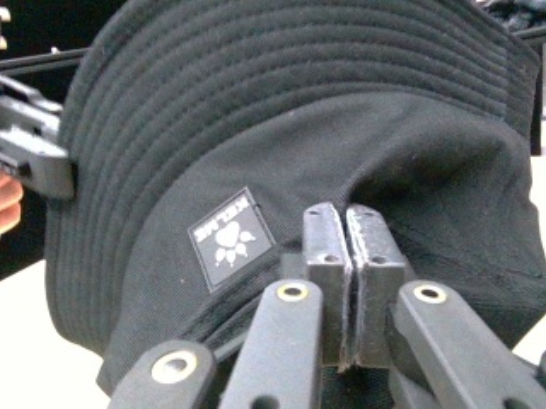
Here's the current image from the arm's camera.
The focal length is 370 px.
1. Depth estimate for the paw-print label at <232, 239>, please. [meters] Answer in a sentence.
The paw-print label at <232, 239> is at a depth of 0.116 meters.
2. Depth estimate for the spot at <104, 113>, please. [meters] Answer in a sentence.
The spot at <104, 113> is at a depth of 0.180 meters.
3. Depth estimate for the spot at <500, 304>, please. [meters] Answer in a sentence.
The spot at <500, 304> is at a depth of 0.107 meters.
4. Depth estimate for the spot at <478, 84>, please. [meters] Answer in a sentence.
The spot at <478, 84> is at a depth of 0.162 meters.
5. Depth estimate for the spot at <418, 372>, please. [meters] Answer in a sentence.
The spot at <418, 372> is at a depth of 0.065 meters.
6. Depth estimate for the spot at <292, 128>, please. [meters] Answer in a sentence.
The spot at <292, 128> is at a depth of 0.129 meters.
